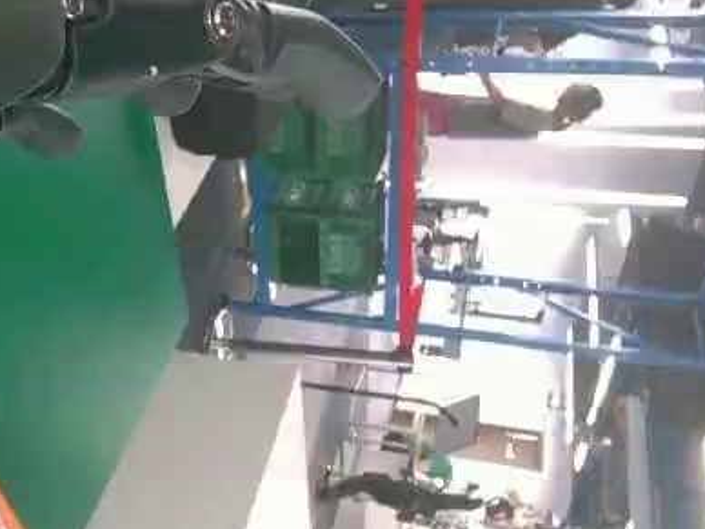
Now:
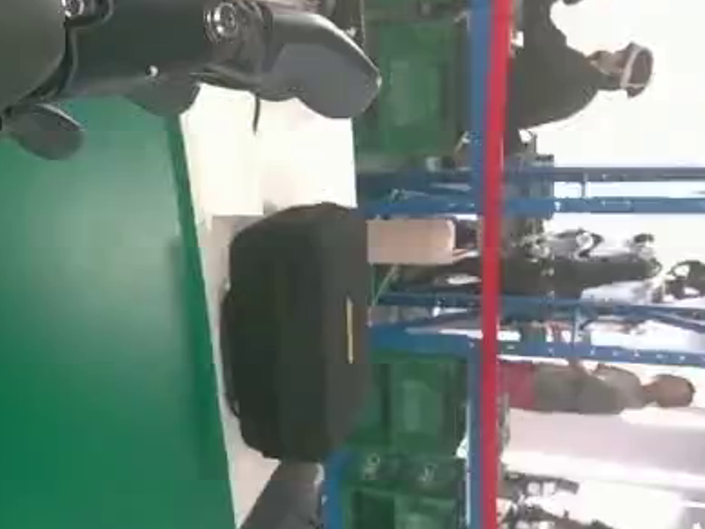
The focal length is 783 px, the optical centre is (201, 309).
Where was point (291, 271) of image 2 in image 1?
out of view
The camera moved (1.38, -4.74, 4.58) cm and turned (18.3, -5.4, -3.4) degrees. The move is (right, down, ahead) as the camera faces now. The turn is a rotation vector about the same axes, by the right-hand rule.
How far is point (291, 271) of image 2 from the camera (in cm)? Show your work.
In image 1: out of view, so can't triangulate
Depth by eye ≈ 80.8 cm
